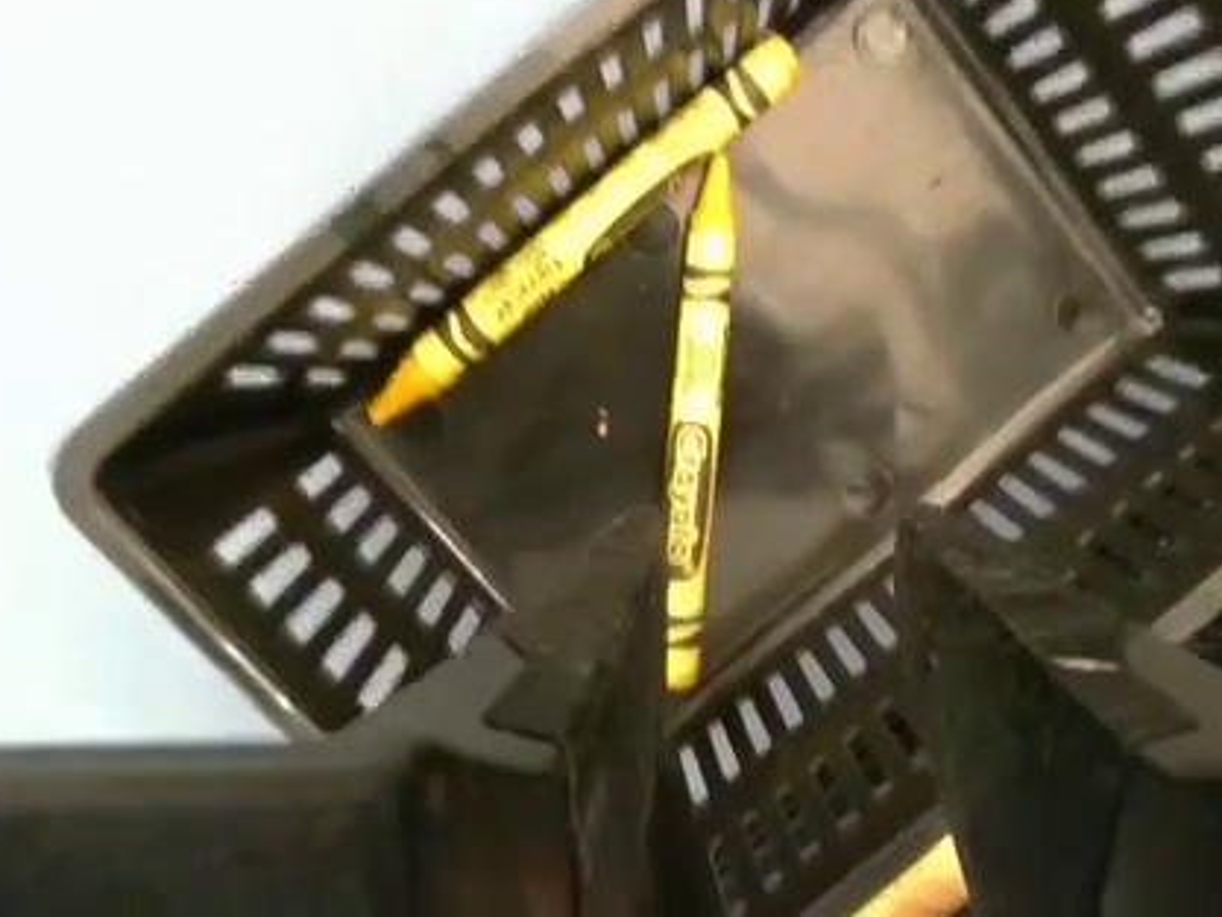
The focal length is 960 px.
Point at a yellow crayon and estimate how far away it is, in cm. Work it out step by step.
Location: (540, 270)
Opposite edges: (370, 420), (789, 49)
Size in pixels = √((789 - 370)² + (420 - 49)²) = 560 px
True size ≈ 9.3 cm
Distance from the camera = focal length · true size / size in pixels = 960 · 9.3 / 560 = 15.9 cm
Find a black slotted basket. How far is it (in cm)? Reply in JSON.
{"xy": [1112, 326], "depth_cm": 17.8}
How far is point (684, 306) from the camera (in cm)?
16.5
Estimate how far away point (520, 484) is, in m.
0.17
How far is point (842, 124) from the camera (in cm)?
16.5
